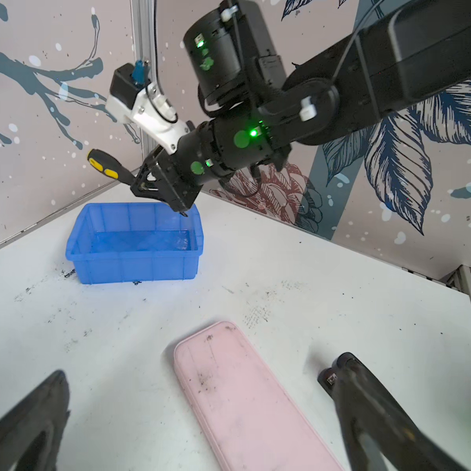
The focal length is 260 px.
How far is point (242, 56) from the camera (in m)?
0.224
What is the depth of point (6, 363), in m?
0.313
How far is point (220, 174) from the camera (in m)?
0.284
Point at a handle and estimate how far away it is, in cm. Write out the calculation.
Position in the image: (103, 161)
Opposite edges: (88, 154), (133, 180)
Span in the image = √((133 - 88)² + (180 - 154)²) = 52 px
Actual span ≈ 6.7 cm
Distance = focal length · actual span / span in the image = 260 · 6.7 / 52 = 33.5 cm
